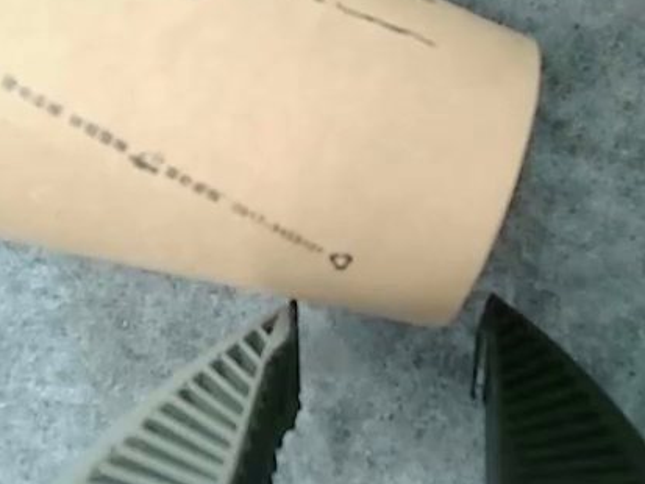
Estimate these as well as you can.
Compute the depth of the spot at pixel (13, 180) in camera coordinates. 0.098 m.
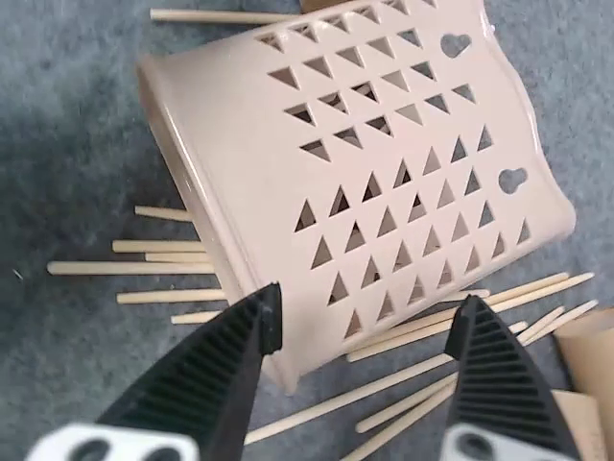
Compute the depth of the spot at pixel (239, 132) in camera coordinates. 0.173 m.
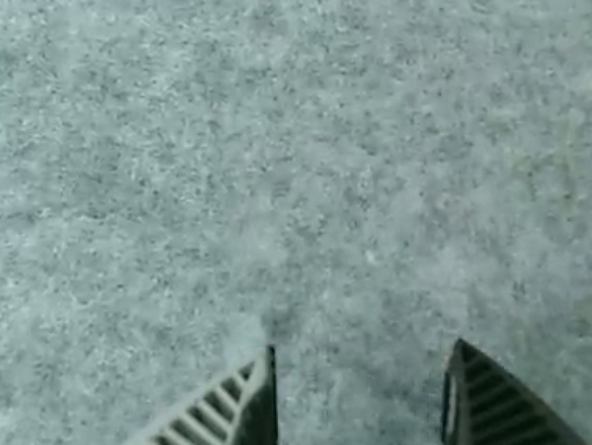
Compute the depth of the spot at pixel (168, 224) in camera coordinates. 0.196 m.
